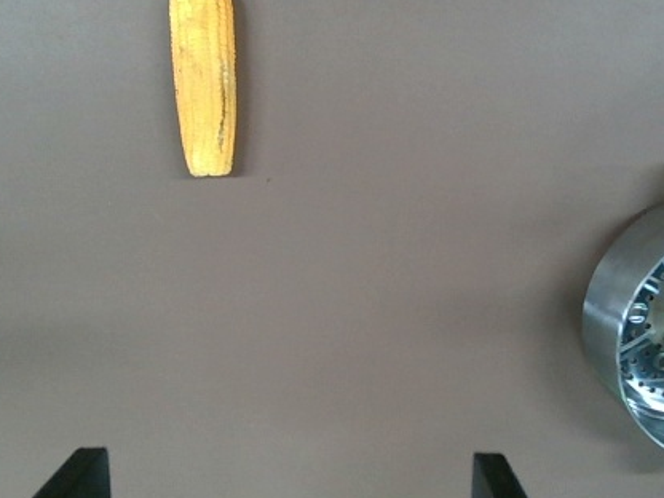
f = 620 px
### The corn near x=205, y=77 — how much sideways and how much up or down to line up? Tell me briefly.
3.6 inches left and 6.0 inches up, roughly.

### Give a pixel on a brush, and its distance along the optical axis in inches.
I can't tell, because I don't see any brush.

